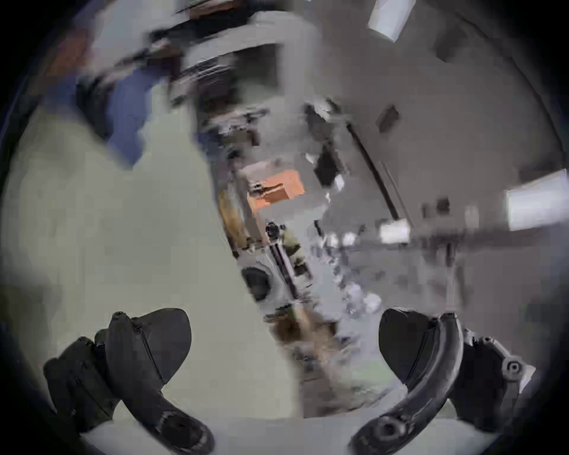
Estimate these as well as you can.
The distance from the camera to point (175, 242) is 0.5 m.
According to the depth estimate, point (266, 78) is 4.1 m from the camera.
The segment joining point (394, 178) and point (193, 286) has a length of 6.3 m.
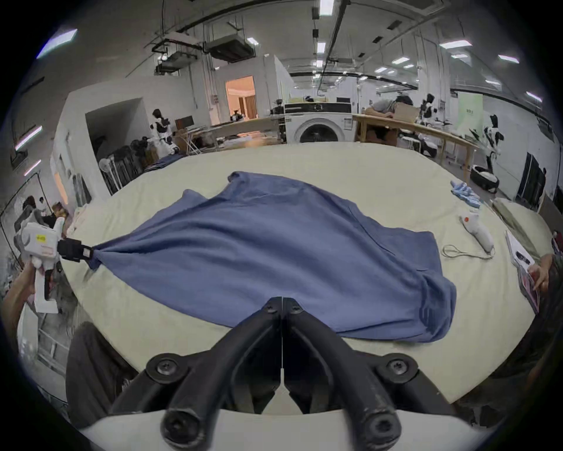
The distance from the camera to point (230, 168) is 0.7 m.
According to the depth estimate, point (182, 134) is 3.7 m from the camera.
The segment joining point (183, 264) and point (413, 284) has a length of 0.4 m.
